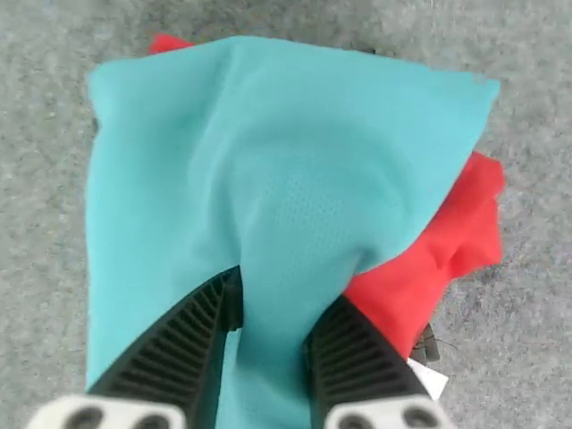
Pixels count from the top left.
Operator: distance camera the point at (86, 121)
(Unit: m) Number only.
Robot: 0.228
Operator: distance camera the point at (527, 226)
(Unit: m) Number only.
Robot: 0.216
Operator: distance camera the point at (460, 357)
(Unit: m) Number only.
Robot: 0.227
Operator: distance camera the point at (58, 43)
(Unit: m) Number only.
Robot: 0.223
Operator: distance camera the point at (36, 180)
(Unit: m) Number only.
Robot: 0.235
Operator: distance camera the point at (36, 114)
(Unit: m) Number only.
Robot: 0.230
